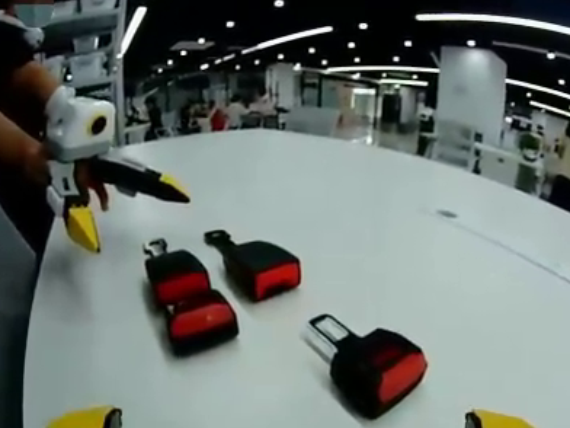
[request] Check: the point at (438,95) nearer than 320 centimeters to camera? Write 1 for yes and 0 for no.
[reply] 0
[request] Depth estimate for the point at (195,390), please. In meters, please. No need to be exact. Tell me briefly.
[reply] The estimated depth of the point at (195,390) from the camera is 0.17 meters.
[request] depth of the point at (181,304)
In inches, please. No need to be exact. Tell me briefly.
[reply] From where the picture was taken, the point at (181,304) is about 8 inches away.
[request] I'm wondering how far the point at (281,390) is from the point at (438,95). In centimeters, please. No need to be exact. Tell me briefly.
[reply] The distance of the point at (438,95) from the point at (281,390) is about 571 centimeters.
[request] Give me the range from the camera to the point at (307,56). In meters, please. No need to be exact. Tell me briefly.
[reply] Measured from the camera, the point at (307,56) is 5.93 meters away.
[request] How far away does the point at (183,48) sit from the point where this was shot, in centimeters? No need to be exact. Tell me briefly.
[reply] The camera is separated from the point at (183,48) by 543 centimeters.
